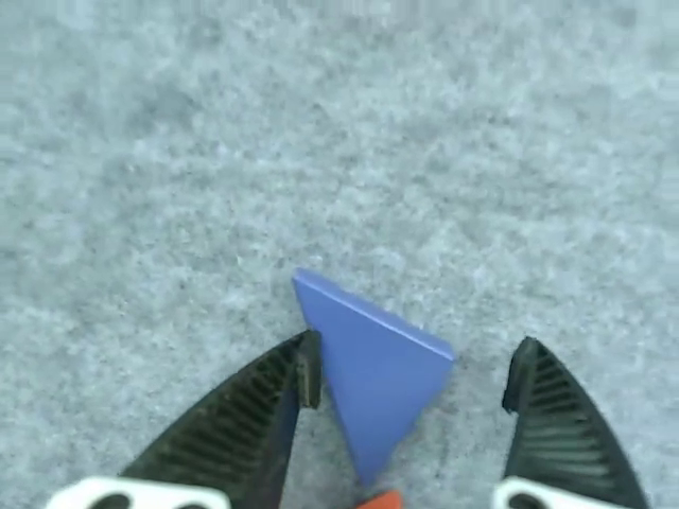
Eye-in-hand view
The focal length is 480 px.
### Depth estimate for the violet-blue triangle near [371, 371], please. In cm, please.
11.9 centimetres

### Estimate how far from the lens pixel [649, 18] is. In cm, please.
11.2 centimetres

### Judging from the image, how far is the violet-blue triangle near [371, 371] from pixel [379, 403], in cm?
1.0 centimetres

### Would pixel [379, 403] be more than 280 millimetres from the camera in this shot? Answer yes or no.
no

